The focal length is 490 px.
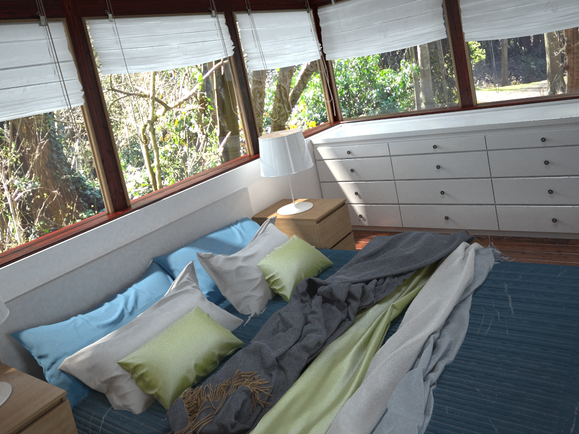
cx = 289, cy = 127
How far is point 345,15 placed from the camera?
4783 millimetres

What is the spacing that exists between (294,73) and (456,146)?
65.5 inches

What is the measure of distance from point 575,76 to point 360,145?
1764mm

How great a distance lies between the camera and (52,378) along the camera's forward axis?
221cm

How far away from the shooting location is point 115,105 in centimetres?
309

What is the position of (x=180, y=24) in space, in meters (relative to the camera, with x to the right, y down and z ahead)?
(-0.78, -0.75, 3.55)

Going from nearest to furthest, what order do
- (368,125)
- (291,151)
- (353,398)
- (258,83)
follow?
1. (353,398)
2. (291,151)
3. (258,83)
4. (368,125)

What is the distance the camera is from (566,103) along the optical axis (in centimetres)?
382

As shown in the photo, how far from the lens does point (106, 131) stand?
302 centimetres

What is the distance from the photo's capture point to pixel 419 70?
180 inches

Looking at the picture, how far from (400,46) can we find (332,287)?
109 inches

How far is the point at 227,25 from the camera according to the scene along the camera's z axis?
157 inches

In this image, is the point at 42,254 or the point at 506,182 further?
the point at 506,182

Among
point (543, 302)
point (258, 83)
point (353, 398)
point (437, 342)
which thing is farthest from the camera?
point (258, 83)

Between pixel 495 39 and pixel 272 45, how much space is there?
6.23 ft

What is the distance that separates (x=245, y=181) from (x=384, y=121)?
1.63 metres

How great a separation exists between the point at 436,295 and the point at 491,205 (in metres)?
1.55

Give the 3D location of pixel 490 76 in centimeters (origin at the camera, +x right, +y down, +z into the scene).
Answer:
(172, -44, 421)

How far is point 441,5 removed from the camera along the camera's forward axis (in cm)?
423

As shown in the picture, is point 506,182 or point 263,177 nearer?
point 506,182

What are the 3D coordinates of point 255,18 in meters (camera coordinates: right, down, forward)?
(-0.29, -0.94, 4.25)

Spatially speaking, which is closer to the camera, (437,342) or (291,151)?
(437,342)

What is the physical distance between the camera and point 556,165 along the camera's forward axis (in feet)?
11.2
